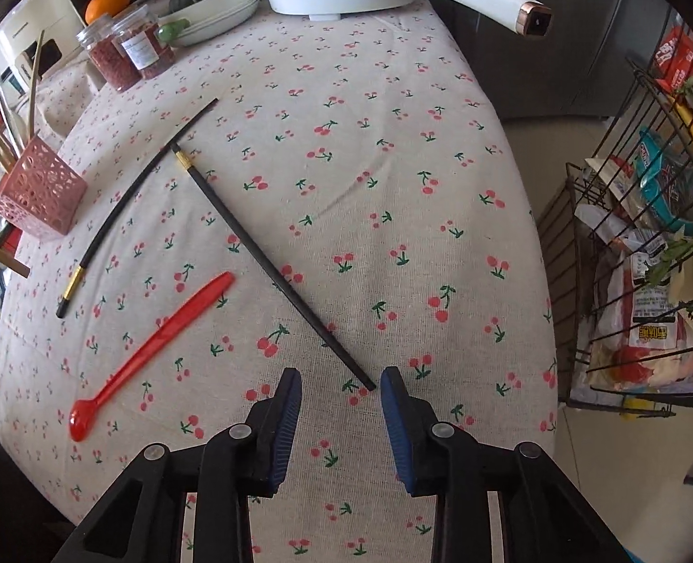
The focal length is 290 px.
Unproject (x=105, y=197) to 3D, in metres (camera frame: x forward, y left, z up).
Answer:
(0.204, 0.229, 0.085)

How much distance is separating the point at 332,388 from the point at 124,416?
14.0 centimetres

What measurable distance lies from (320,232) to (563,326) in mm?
280

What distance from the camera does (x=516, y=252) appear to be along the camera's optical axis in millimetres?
148

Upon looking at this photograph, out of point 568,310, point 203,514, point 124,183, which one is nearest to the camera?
point 203,514

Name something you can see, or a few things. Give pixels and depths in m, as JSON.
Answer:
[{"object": "black chopstick", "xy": [264, 261], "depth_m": 0.160}]

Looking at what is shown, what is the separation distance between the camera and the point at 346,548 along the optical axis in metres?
0.101

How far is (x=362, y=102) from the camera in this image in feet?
0.668

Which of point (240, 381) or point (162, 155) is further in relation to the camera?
point (162, 155)

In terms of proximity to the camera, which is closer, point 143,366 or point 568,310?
point 143,366

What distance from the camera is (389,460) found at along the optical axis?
0.116 metres

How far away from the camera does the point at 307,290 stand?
0.153 m

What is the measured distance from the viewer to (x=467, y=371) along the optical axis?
128mm

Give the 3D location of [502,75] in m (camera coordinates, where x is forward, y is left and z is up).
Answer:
(0.416, -0.307, 0.415)

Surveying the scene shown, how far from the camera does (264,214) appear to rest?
0.173 meters

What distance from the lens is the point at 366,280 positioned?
151mm

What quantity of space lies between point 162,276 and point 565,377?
1.185ft

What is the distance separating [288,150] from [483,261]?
0.148m
